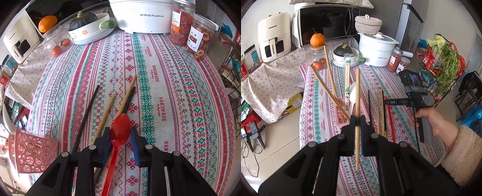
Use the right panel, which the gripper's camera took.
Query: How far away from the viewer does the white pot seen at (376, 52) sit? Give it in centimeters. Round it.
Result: 46
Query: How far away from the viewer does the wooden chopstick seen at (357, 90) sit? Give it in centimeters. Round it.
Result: 14
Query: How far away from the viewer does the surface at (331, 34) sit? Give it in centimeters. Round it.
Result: 51
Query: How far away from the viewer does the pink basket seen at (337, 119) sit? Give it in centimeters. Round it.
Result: 20
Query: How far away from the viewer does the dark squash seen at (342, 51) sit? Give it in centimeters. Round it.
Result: 44
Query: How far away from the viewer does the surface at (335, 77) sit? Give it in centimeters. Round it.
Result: 44
